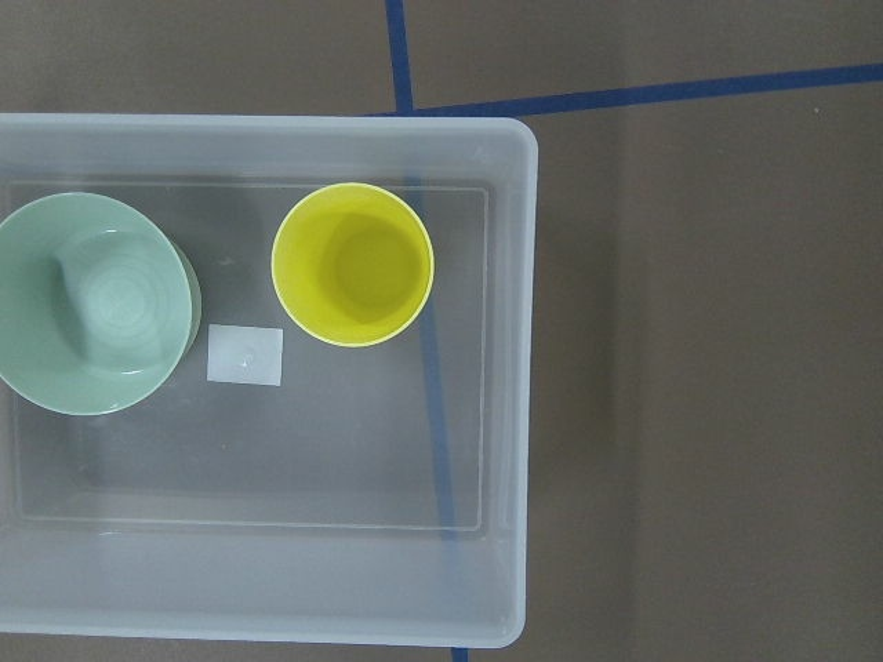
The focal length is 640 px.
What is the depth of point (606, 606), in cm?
40.2
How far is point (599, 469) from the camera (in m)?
0.396
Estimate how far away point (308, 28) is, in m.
0.376
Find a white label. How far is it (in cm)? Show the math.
Location: (246, 353)
Edges: (207, 353), (281, 357)
Apparent span = sqrt((281 - 207)**2 + (357 - 353)**2) = 74 px
True span ~ 4.6 cm
Distance from the camera = focal length * true span / apparent span = 640 * 4.6 / 74 = 39.8 cm
